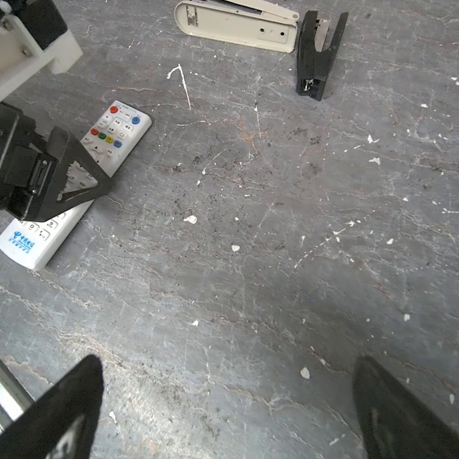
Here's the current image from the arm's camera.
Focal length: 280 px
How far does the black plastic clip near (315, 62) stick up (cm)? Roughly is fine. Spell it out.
Three centimetres
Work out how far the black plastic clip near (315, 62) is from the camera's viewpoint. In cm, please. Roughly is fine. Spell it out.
Thirty-one centimetres
